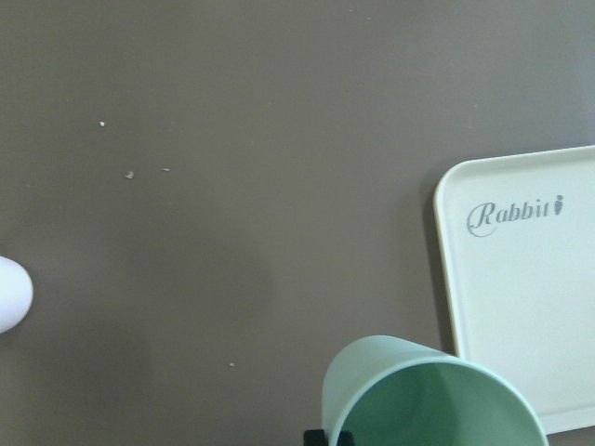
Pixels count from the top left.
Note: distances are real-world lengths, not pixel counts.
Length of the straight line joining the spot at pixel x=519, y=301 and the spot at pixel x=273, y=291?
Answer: approx 201 mm
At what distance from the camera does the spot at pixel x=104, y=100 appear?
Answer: The camera is 347 mm from the spot at pixel x=104, y=100.
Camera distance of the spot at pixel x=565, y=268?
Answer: About 359 mm.
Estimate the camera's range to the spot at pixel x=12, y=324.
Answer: Its depth is about 307 mm.
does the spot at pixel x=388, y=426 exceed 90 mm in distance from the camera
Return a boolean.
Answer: True
